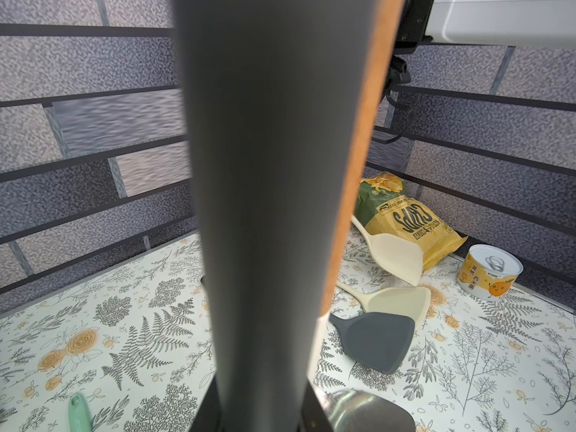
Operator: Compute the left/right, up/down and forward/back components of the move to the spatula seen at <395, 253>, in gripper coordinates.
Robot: Right by 252 mm, then down by 168 mm, then forward by 328 mm.
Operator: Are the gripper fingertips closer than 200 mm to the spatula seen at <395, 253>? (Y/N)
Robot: N.
